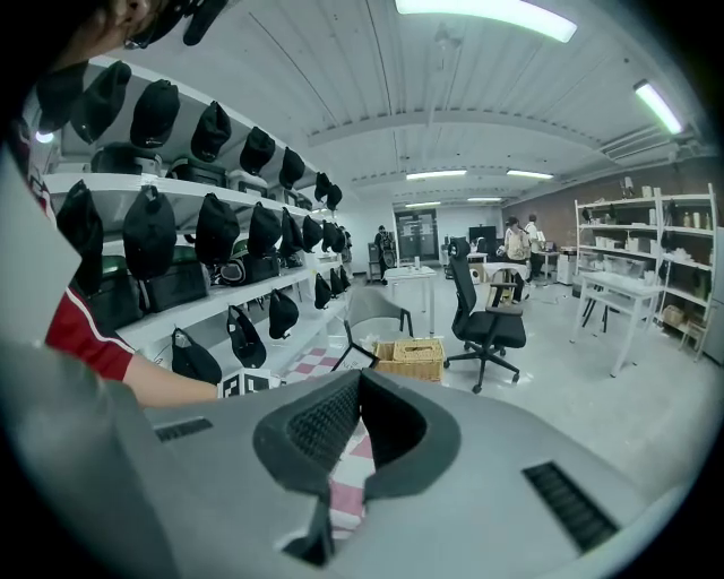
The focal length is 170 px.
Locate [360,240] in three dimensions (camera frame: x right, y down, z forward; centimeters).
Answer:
(-4.4, -124.8, 449.0)

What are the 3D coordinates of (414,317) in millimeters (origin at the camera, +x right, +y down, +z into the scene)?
(811, 472, 2540)

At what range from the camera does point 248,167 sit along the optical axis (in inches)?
23.75

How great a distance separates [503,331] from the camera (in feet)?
3.173

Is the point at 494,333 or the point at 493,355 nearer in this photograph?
the point at 494,333

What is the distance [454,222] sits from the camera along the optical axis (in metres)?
4.330

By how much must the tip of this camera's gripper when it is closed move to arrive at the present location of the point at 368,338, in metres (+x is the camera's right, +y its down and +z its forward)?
(0.031, 0.150, 0.540)

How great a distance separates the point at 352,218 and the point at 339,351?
4212 millimetres

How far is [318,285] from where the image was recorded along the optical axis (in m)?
1.168

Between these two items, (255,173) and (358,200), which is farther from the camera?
(358,200)

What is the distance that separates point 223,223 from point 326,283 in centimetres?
84.3

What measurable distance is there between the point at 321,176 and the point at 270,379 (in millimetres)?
1425

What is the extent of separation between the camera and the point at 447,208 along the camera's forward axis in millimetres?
4282

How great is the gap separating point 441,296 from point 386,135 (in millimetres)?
3004

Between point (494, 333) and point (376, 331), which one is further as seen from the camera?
point (376, 331)

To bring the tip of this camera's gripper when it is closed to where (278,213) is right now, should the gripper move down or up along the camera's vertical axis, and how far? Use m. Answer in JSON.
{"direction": "up", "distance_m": 0.457}

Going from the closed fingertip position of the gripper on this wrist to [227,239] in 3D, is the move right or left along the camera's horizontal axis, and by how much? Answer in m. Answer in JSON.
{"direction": "left", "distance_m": 0.438}

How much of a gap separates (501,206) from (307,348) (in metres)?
6.098

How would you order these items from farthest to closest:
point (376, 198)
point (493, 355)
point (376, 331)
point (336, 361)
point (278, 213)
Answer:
1. point (376, 198)
2. point (376, 331)
3. point (493, 355)
4. point (278, 213)
5. point (336, 361)

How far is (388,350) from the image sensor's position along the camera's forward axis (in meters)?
0.657

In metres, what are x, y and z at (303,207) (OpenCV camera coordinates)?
(-0.490, -0.667, 1.321)

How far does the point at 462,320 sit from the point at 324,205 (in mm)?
1523

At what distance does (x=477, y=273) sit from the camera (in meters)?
3.731

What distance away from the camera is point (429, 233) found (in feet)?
14.136

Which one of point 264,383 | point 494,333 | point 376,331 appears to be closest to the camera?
point 264,383

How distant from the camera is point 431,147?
7.786 feet

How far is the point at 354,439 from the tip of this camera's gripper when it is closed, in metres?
0.445
